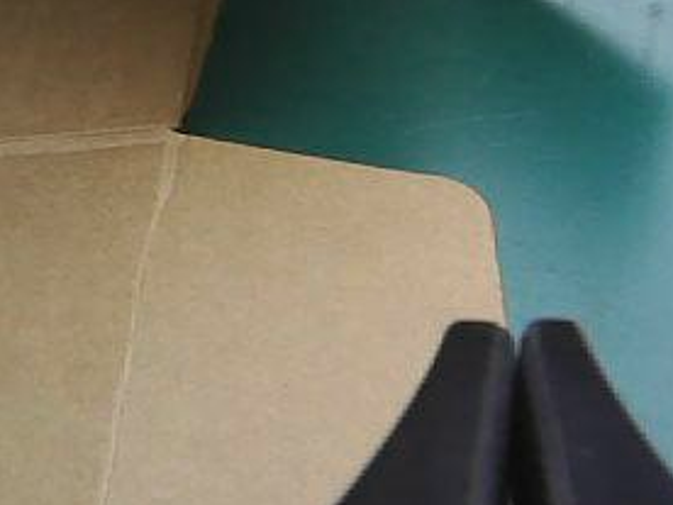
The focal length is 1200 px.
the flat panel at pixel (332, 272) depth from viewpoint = 34.5 cm
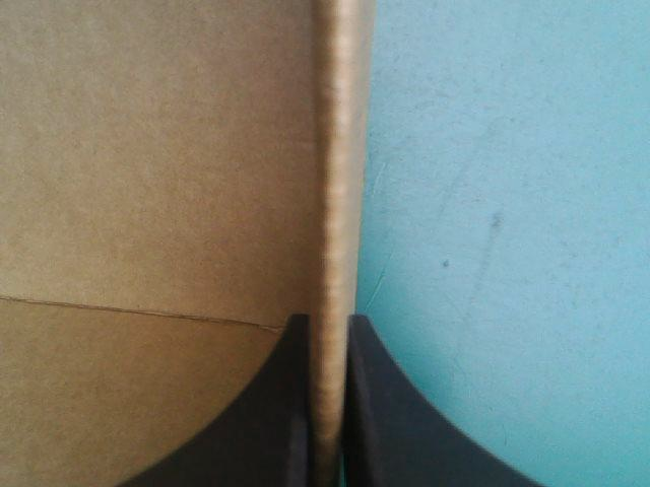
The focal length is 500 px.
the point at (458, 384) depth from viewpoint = 28.7 cm
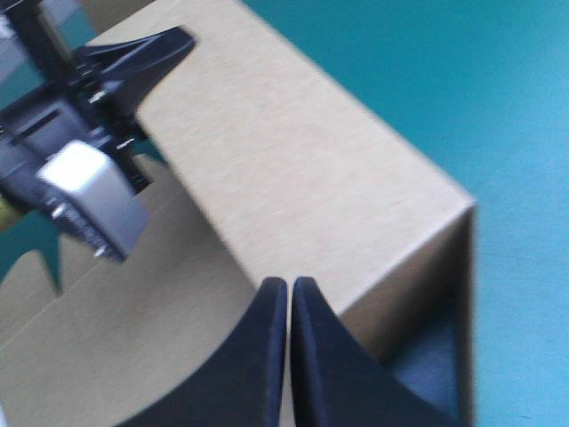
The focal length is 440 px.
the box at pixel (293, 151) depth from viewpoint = 24.1 cm
